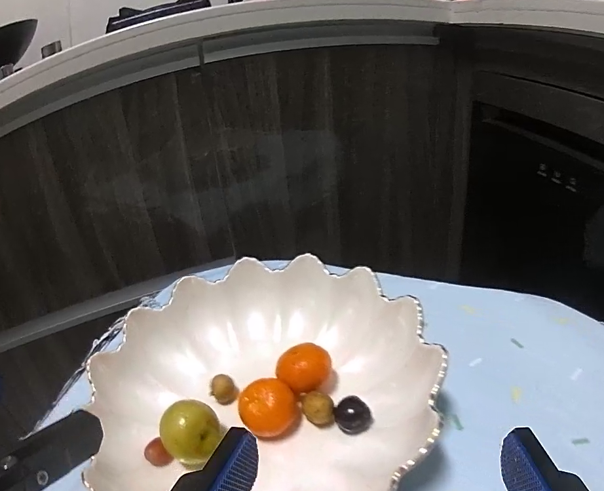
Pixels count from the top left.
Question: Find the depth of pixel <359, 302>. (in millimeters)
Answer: approximately 352 millimeters

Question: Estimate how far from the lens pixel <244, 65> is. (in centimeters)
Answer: approximately 52.6 centimeters

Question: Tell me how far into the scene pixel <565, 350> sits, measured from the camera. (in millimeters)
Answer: approximately 308 millimeters

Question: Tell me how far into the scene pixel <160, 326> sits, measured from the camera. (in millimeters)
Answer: approximately 362 millimeters

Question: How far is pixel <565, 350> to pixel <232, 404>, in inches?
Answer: approximately 12.2 inches

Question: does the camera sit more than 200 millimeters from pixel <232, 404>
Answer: yep

